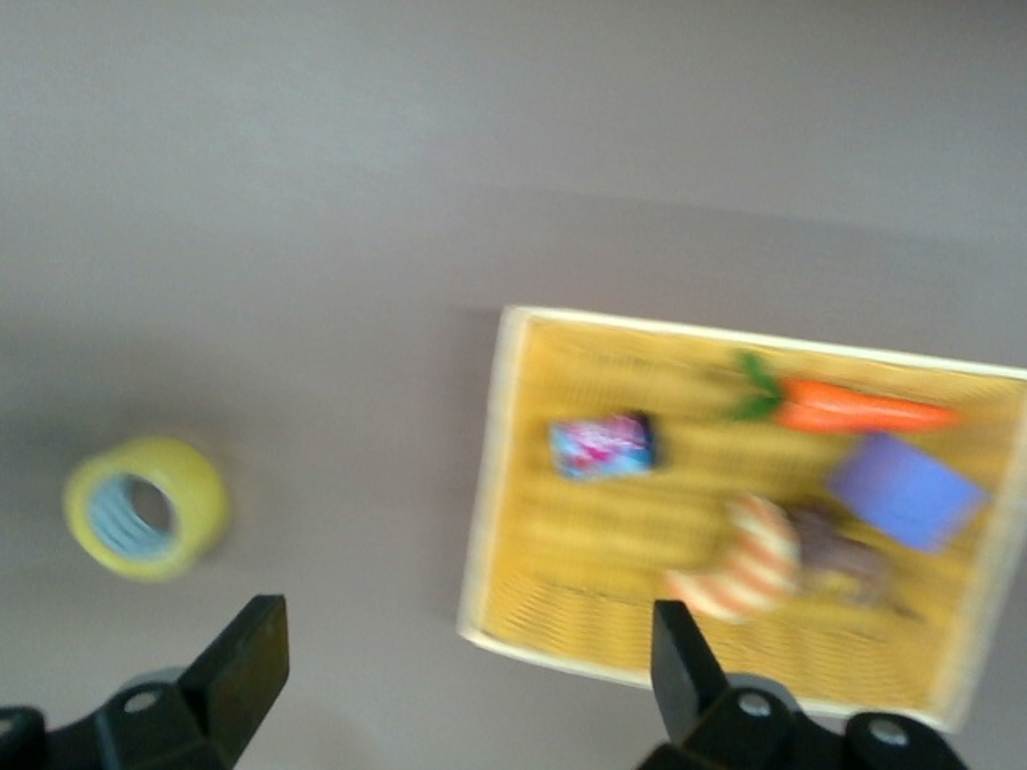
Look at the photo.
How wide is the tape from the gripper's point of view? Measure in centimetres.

12.7 centimeters

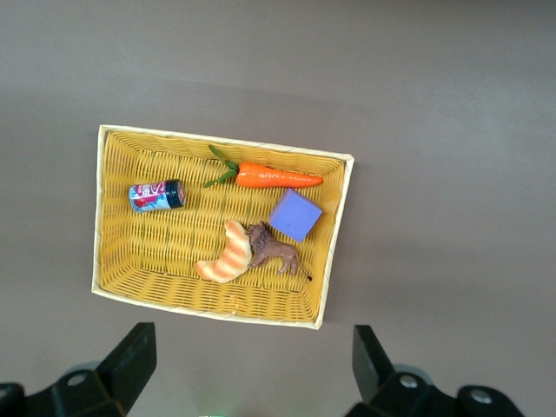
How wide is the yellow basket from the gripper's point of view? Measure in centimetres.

38.1 centimeters

